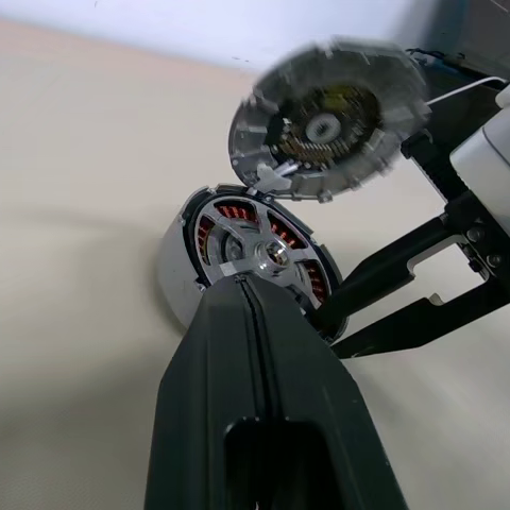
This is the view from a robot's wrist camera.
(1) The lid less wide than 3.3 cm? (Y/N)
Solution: N
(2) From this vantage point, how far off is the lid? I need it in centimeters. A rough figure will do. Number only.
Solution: 16
